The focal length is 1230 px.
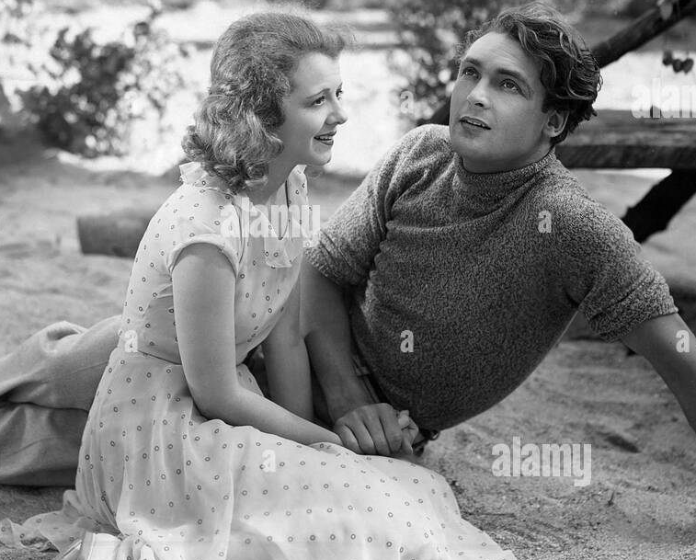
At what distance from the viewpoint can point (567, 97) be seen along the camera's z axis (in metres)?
2.18

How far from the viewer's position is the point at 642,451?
9.71ft

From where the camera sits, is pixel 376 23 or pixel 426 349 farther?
pixel 376 23

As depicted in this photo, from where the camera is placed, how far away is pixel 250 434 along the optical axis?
212 centimetres

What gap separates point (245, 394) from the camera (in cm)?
214

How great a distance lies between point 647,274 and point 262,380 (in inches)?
29.9

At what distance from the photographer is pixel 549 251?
2173mm

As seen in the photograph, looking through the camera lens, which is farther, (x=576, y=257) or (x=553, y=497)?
(x=553, y=497)

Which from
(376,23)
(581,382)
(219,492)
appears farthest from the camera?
(376,23)

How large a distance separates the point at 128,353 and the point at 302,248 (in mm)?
371

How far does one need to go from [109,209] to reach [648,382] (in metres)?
2.25

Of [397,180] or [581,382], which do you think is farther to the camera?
[581,382]

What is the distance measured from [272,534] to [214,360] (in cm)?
31

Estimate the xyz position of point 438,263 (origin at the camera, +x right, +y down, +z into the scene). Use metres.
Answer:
(0.17, -0.03, 2.31)

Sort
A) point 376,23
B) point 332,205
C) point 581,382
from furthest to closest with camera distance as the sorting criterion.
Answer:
point 376,23
point 332,205
point 581,382

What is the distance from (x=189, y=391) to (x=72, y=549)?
13.3 inches

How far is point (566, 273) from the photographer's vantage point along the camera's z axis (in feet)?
7.16

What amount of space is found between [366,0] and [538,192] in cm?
813

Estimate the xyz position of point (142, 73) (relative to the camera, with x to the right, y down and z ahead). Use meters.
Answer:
(-0.94, -0.94, 5.54)

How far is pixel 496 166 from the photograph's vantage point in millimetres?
2210

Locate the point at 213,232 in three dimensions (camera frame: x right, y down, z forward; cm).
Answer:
(-22, -8, 204)

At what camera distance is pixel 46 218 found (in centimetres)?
458

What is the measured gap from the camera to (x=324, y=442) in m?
2.22
